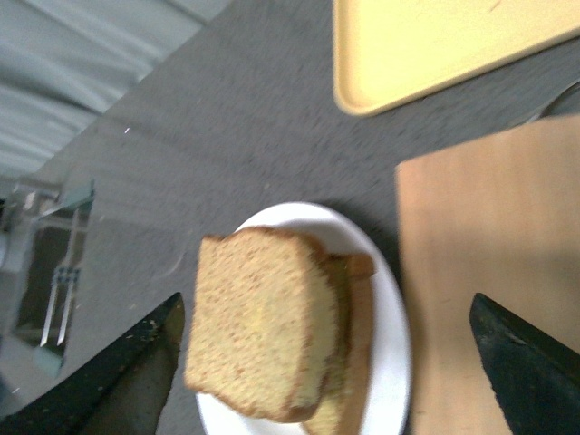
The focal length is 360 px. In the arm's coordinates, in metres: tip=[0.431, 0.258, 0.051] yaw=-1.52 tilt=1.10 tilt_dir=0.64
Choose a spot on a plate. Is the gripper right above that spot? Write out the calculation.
Plate: pixel (343, 237)
Spot straight below the gripper: (487, 319)
Offset right in the picture ≈ -0.062 m
Offset up in the picture ≈ 0.047 m
Picture right, in the arm's axes = (cos(yaw), sin(yaw)) = (cos(-1.52), sin(-1.52)) = (0.051, -0.999)
Picture up, in the arm's axes = (-sin(yaw), cos(yaw)) = (0.999, 0.051)
Move = offset right × picture right + offset up × picture up = -0.062 × (0.051, -0.999) + 0.047 × (0.999, 0.051) = (0.044, 0.064) m
New position = tip + move = (0.431, 0.258) + (0.044, 0.064) = (0.475, 0.322) m
Distance to move = √(0.044² + 0.064²) = 0.078 m
Lined up (within 0.02 m)? 0.078 ≥ 0.02, so no
